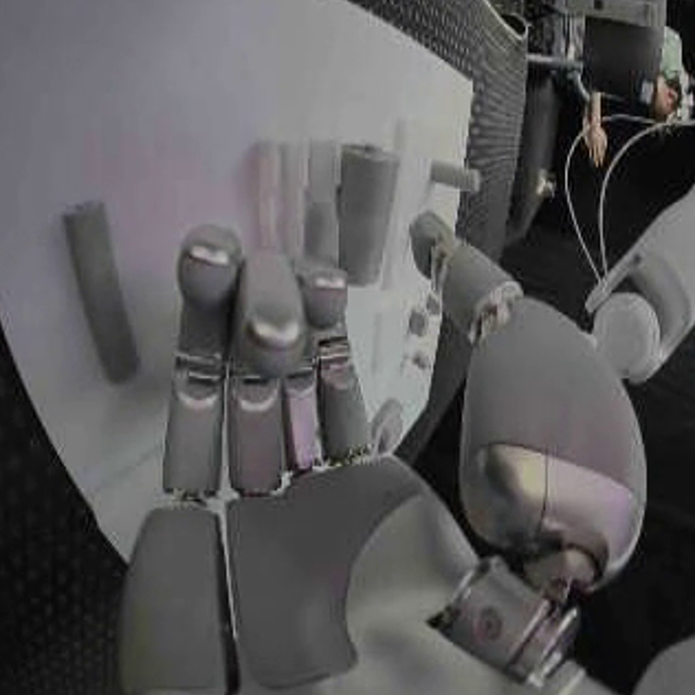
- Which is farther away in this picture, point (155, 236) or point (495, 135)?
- Point (495, 135)
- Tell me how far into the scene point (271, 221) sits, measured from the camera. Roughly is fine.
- 0.13 m
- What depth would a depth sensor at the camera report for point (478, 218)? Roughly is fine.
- 0.40 m
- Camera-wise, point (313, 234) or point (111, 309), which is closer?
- Point (111, 309)
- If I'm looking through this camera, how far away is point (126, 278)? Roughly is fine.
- 0.10 m
